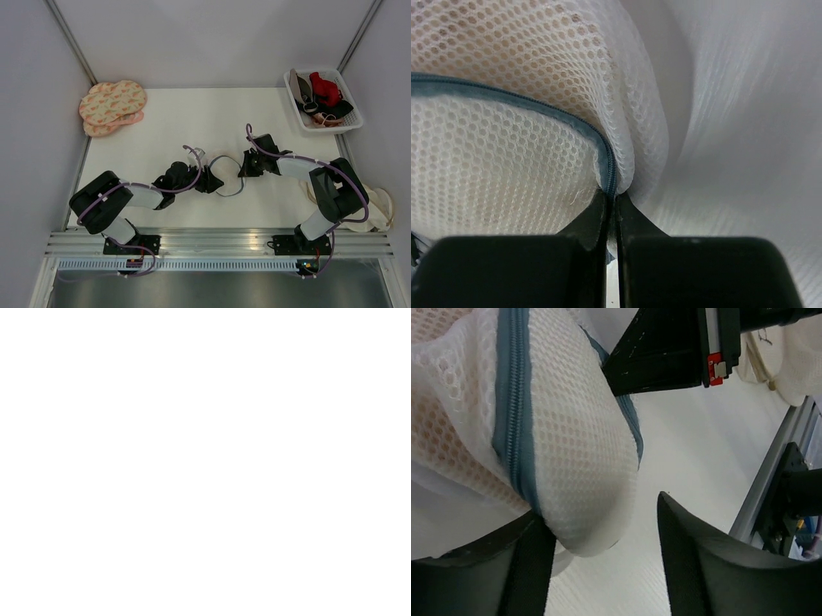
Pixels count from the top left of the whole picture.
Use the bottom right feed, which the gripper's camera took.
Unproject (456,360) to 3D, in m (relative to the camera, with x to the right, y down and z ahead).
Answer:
(-0.063, -0.040, 0.112)

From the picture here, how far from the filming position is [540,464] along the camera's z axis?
0.115m

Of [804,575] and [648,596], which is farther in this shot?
[648,596]

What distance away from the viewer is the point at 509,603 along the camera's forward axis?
0.249 ft

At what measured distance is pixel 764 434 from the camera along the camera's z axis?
428 mm

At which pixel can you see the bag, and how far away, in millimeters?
(568, 447), 122 millimeters

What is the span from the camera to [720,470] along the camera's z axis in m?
0.332

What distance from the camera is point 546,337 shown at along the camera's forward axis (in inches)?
4.94

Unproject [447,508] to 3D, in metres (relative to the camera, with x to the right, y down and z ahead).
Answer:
(-0.091, 0.025, 0.153)

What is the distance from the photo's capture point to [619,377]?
210 mm

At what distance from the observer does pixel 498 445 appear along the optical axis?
111 millimetres

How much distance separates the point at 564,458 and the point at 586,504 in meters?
0.023

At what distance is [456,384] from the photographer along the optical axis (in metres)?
0.111

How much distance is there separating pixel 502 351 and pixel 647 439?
169 mm

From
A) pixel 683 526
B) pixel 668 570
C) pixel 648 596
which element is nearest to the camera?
pixel 683 526

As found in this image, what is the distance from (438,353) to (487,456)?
44 millimetres

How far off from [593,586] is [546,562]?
3.67 inches

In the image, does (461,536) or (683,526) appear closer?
(683,526)
